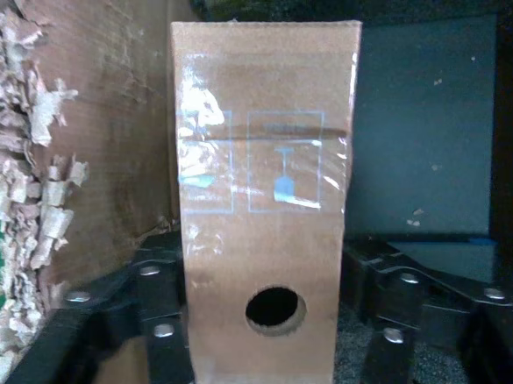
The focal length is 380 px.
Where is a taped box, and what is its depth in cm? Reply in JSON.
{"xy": [264, 74], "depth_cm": 11.3}
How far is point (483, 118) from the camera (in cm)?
25.3
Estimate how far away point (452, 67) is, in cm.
25.0
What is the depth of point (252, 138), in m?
0.118
